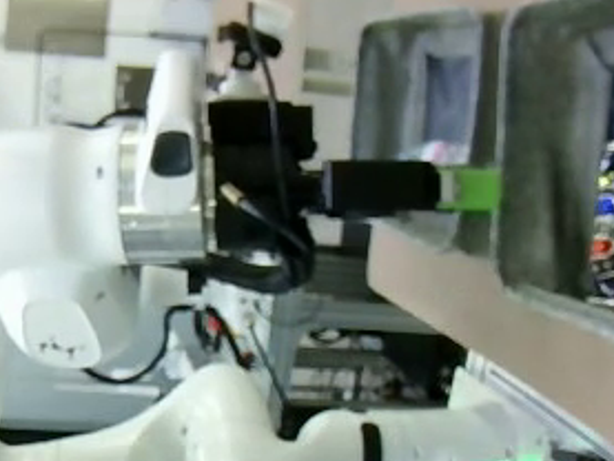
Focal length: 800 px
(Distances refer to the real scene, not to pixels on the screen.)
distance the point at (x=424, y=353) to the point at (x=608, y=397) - 1.832 m
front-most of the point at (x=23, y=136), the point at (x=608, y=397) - the point at (x=23, y=136)
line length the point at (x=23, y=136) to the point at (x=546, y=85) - 0.396 m
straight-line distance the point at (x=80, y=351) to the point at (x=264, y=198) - 0.164 m
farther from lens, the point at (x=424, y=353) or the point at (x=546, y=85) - the point at (x=424, y=353)
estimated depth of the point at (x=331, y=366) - 2.445 m
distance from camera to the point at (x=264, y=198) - 0.450 m
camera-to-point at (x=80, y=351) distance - 0.504 m
